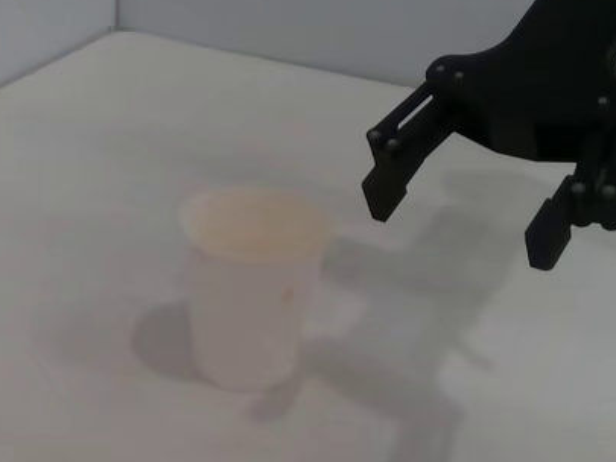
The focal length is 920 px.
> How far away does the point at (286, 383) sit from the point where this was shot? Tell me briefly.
Around 45.4 centimetres.
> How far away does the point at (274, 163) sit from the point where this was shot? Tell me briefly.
Around 67.4 centimetres.
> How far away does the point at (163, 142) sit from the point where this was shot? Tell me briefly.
Around 68.2 centimetres.
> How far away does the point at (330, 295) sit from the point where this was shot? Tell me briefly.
Around 52.8 centimetres.
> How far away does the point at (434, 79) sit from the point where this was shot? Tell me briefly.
Around 36.9 centimetres.
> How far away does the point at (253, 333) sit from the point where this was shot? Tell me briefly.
Around 42.3 centimetres.
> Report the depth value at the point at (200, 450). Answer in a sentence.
The point at (200, 450) sits about 40.7 centimetres away.
